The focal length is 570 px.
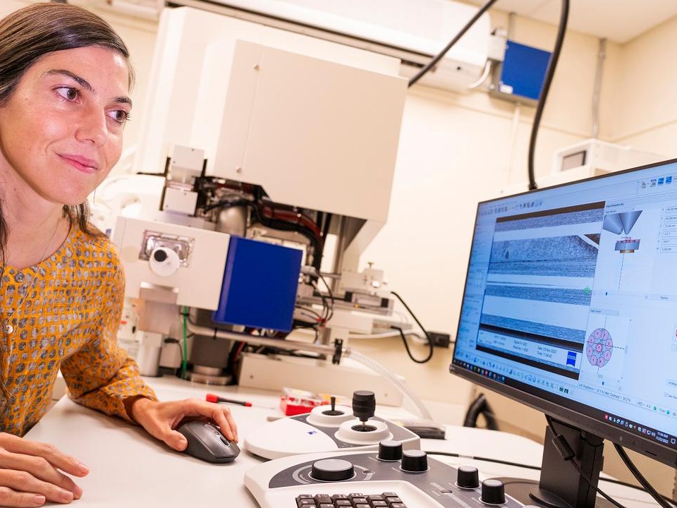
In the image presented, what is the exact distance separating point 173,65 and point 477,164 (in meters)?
2.25

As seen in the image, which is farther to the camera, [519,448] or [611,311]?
[519,448]

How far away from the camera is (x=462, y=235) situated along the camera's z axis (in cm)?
348

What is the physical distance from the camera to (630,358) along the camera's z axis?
25.8 inches

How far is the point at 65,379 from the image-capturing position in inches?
41.8

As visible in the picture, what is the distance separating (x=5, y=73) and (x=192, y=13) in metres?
1.03

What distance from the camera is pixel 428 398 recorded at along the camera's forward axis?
3.35 m

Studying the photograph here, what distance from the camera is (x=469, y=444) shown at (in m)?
1.19

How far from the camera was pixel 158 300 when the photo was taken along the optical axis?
1.36 metres

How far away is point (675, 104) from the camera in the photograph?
132 inches

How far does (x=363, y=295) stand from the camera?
1.64 meters

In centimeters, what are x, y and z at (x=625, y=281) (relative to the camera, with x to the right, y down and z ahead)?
(33, 3, 68)

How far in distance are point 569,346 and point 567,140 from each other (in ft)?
10.9

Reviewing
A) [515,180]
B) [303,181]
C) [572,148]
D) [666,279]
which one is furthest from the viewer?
[515,180]

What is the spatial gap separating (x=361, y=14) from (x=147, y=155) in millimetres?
1540

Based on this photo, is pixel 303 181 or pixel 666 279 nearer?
pixel 666 279

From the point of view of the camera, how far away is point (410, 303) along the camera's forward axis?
132 inches

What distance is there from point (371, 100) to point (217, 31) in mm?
561

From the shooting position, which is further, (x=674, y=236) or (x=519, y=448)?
(x=519, y=448)

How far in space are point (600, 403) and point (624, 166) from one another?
1.80 m

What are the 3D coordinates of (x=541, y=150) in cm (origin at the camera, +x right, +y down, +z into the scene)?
(128, -65, 367)

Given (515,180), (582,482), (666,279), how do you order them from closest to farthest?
(666,279) < (582,482) < (515,180)

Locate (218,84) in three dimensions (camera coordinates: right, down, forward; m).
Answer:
(-0.33, -0.46, 1.54)
